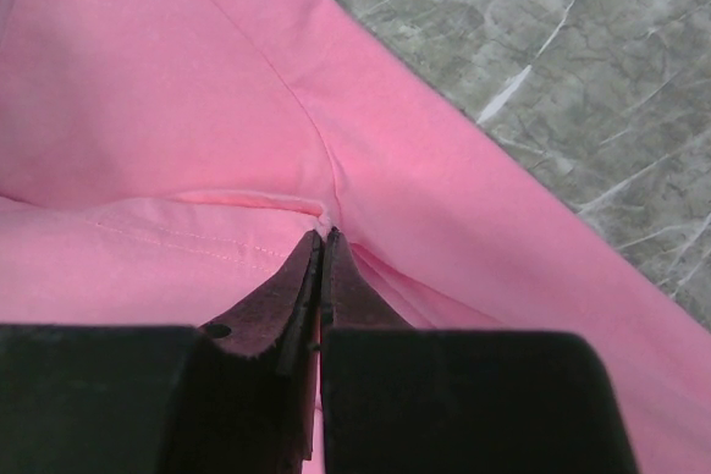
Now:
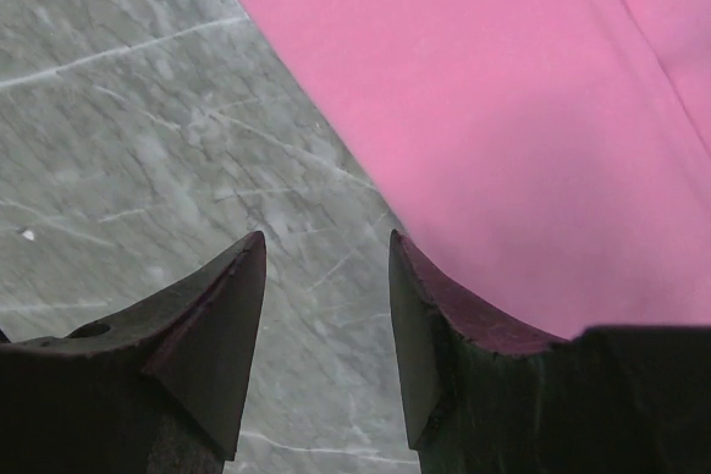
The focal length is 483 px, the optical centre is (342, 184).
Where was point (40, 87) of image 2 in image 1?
out of view
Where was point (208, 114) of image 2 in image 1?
out of view
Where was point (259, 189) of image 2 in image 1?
out of view
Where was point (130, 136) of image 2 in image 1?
out of view
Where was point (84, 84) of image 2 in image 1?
out of view
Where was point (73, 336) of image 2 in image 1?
on the gripper
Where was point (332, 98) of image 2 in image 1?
out of view
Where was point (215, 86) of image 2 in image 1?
out of view
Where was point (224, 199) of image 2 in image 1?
out of view
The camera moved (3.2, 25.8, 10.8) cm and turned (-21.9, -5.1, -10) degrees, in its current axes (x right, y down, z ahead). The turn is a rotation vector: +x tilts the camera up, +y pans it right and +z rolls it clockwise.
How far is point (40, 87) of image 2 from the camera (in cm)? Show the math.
Same point in image 1: out of view, so can't triangulate
Estimated depth ≈ 23.1 cm
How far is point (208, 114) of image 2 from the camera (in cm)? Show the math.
Same point in image 1: out of view, so can't triangulate
Estimated depth ≈ 21.5 cm
